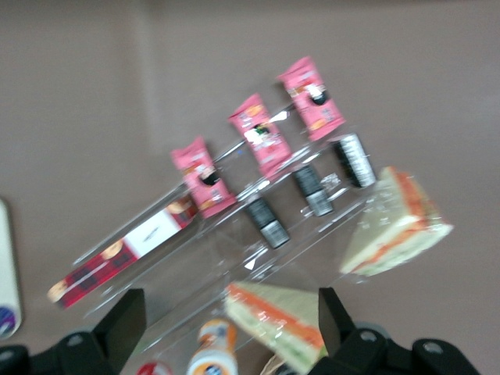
Compared with the jaws, the long striped sandwich seen at (273, 316) is off to the right.
To bring the jaws onto the long striped sandwich seen at (273, 316) vertically in the wrist view, the gripper should travel 12.9 cm down.
The along-axis distance from the fingertips to the long striped sandwich seen at (273, 316) works out to 19.7 cm.
